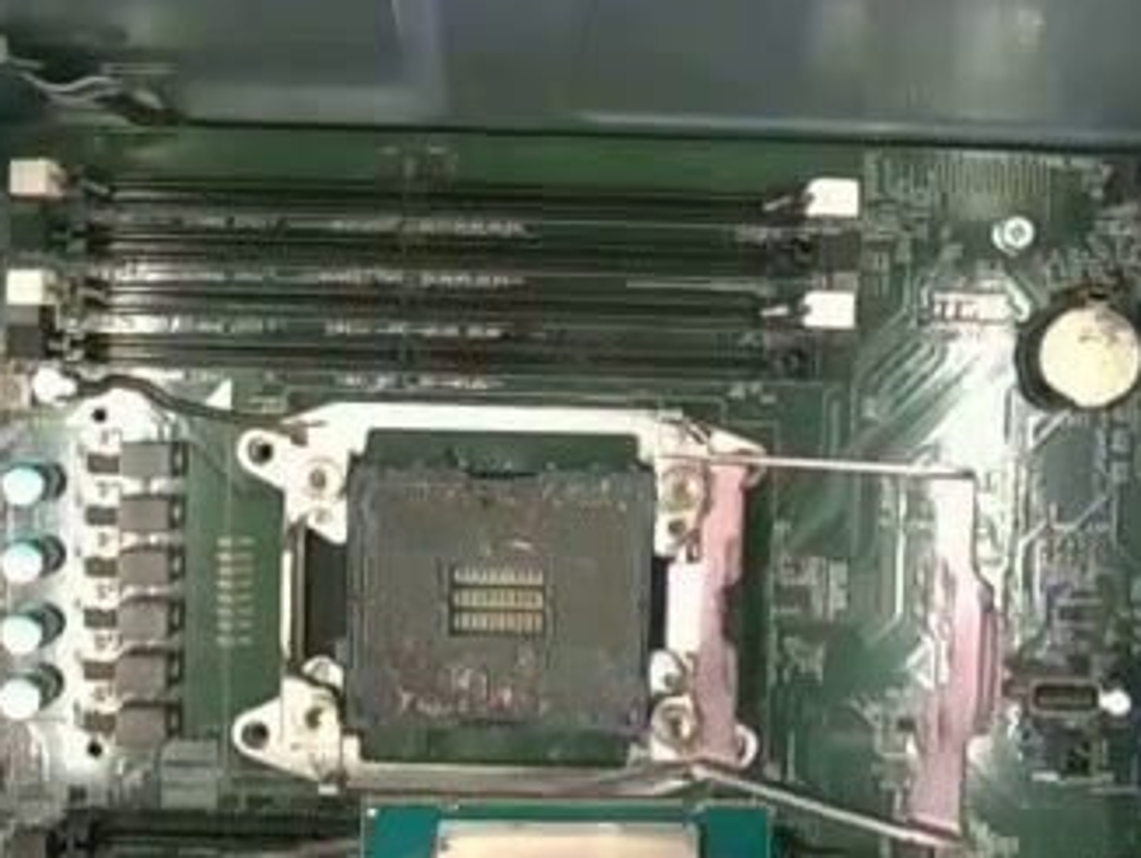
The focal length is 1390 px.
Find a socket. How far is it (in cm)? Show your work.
Pixel: (481, 600)
Opposite edges: (285, 593), (736, 593)
Size in the image = 736 - 285 = 451 px
Actual size ≈ 8.8 cm
Distance = focal length * actual size / size in the image = 1390 * 8.8 / 451 = 27.1 cm
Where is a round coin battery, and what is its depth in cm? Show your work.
Pixel: (1076, 348)
Opposite edges: (1081, 299), (1081, 407)
Size in the image = 407 - 299 = 108 px
Actual size ≈ 2.1 cm
Distance = focal length * actual size / size in the image = 1390 * 2.1 / 108 = 27.0 cm
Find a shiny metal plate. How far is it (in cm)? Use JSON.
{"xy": [957, 656], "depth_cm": 27.5}
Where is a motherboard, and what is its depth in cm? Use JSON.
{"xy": [1009, 779], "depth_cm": 27.8}
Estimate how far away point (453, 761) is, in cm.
27.6
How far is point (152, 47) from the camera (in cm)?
22.9
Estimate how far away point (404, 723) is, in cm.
27.4
